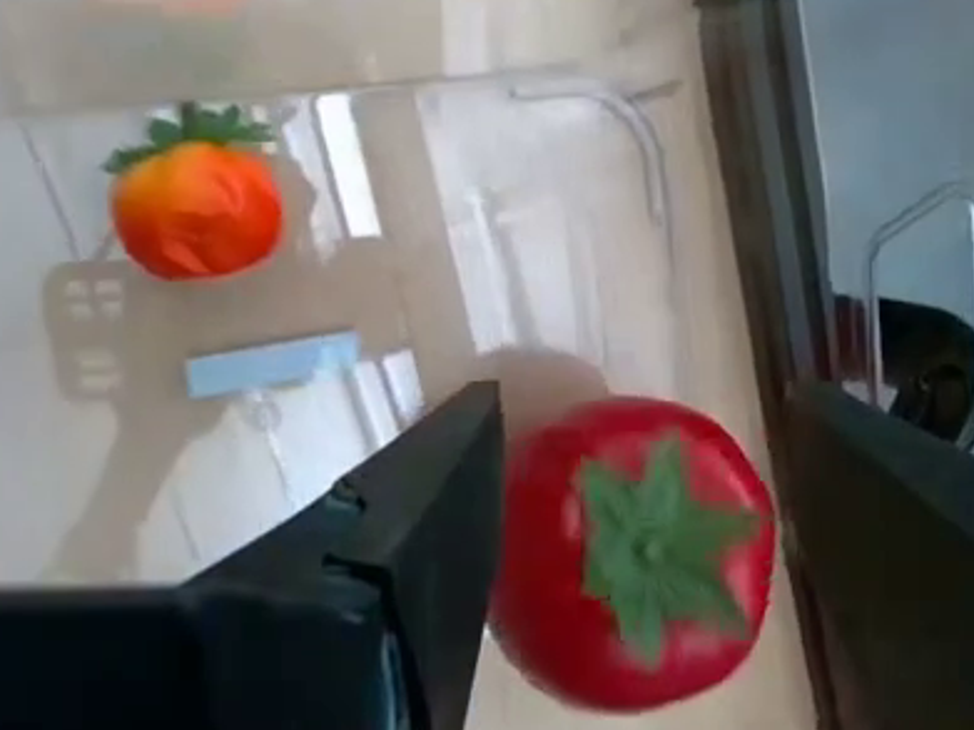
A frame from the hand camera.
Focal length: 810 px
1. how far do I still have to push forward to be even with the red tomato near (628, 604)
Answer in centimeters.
3.5cm
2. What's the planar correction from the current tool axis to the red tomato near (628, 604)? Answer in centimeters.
0.4cm to the right and 6.0cm down
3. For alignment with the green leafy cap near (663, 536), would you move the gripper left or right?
Right
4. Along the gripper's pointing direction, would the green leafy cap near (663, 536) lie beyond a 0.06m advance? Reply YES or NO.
NO
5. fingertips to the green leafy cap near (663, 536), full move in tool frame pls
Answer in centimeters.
1.2cm to the right, 5.0cm down and 4.3cm forward
